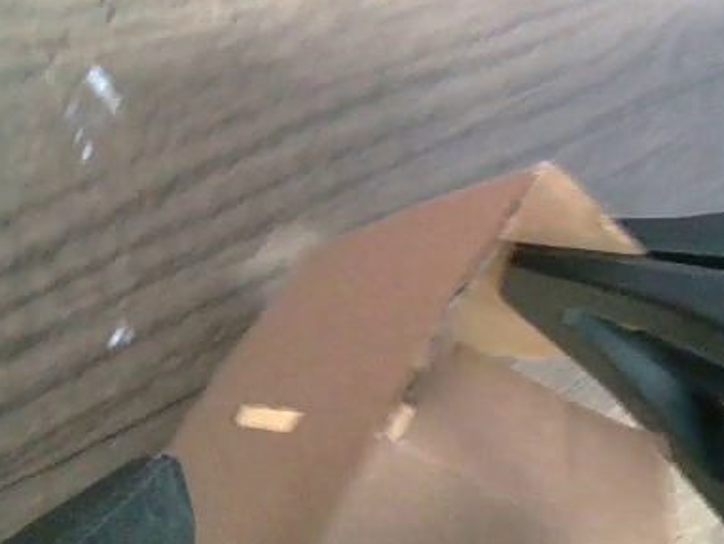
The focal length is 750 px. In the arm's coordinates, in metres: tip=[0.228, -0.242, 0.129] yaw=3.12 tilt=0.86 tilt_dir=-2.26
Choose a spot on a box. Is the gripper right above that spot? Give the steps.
Box: at (408, 508)
Spot straight below the gripper: (380, 480)
Error right in the picture ≈ 0.005 m
Error up in the picture ≈ -0.004 m
Picture right, in the arm's axes = (cos(yaw), sin(yaw)) = (cos(3.12), sin(3.12)) = (-1.000, 0.022)
Picture up, in the arm's axes = (-sin(yaw), cos(yaw)) = (-0.022, -1.000)
Move = error right × picture right + error up × picture up = 0.005 × (-1.000, 0.022) + (-0.004) × (-0.022, -1.000) = (-0.005, 0.004) m
Target = tip + move = (0.228, -0.242) + (-0.005, 0.004) = (0.223, -0.238) m
Distance to move = √((-0.005)² + 0.004²) = 0.006 m
Lined up (within 0.02 m)? 0.006 < 0.02, so yes
